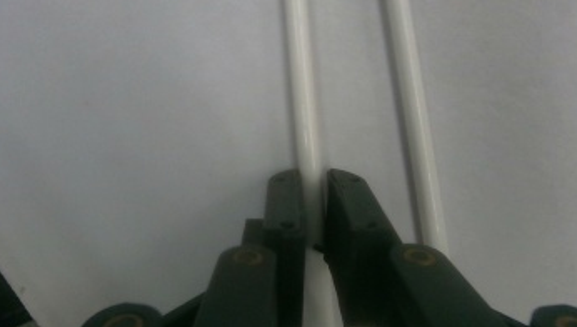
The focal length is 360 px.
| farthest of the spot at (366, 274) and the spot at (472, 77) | spot at (472, 77) |
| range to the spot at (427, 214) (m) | 0.12 |
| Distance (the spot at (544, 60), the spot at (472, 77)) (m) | 0.02 |
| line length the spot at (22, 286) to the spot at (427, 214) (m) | 0.13 |
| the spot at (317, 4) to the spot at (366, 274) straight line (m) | 0.07 |
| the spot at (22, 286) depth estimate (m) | 0.11 |
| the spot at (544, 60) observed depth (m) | 0.11 |
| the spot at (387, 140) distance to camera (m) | 0.11 |
